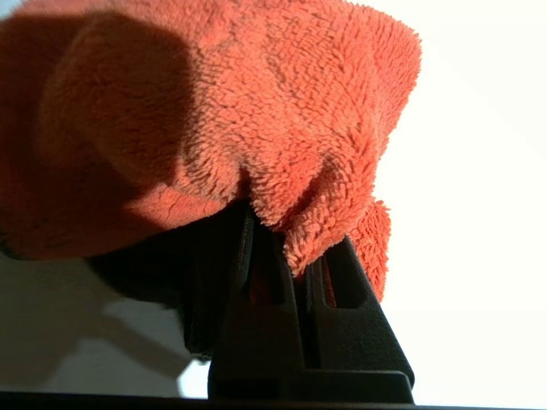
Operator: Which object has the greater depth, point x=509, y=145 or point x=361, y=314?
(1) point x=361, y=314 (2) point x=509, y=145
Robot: 2
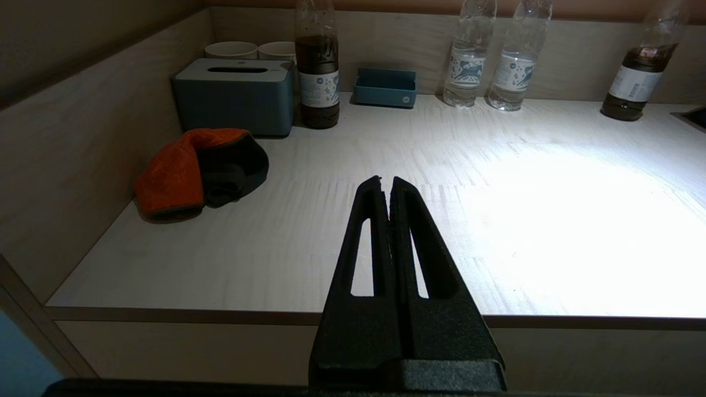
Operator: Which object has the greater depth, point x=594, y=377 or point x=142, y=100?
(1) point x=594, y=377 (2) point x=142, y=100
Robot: 2
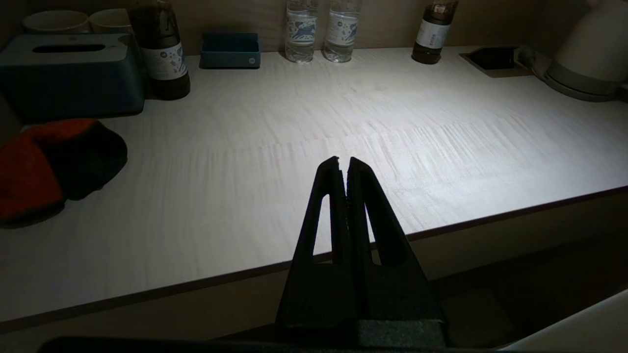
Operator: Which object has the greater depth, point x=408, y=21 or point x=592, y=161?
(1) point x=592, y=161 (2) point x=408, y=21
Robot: 2
